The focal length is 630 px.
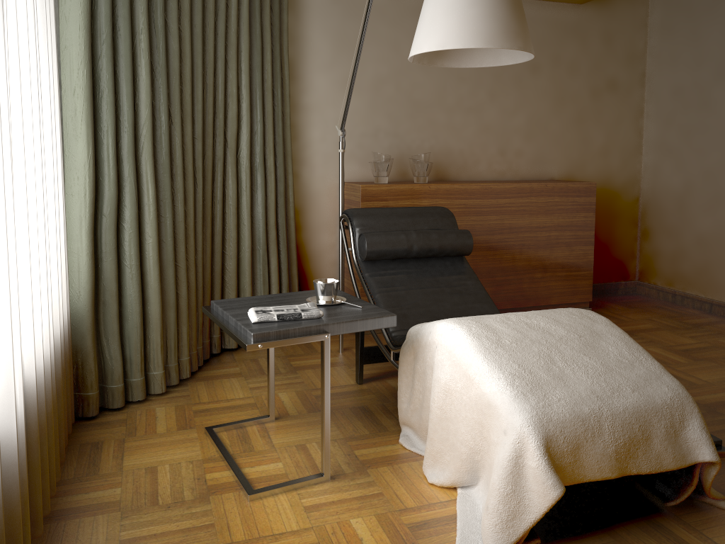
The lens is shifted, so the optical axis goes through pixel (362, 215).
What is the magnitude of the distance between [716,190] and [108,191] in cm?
382

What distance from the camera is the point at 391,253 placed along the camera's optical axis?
115 inches

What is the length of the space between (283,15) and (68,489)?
2.65 meters

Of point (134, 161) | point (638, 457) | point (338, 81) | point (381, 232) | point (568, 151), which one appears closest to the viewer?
point (638, 457)

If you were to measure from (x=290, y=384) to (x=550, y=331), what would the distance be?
4.44 ft

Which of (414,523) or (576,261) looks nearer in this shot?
(414,523)

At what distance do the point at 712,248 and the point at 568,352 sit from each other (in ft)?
9.56

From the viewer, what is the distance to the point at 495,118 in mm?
4394

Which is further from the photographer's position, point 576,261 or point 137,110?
point 576,261

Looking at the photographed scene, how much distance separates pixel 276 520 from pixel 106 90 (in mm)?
1704

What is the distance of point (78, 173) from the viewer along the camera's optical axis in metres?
2.41

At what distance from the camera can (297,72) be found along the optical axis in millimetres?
3905

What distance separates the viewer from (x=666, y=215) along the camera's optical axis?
4.64 m

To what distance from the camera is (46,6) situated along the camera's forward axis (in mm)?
2052

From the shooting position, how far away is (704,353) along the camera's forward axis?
3399 millimetres

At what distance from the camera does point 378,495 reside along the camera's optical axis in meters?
1.96

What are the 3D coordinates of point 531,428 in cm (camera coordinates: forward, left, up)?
(166, -45, -57)

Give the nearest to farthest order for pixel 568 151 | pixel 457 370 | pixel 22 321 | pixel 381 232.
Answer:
1. pixel 22 321
2. pixel 457 370
3. pixel 381 232
4. pixel 568 151

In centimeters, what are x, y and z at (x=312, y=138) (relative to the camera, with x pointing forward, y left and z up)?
(398, 32, 49)

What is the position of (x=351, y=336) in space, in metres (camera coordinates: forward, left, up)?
(3.70, 0.06, -0.72)

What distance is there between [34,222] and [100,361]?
1.07 m

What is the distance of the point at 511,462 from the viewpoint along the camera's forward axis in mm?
1665
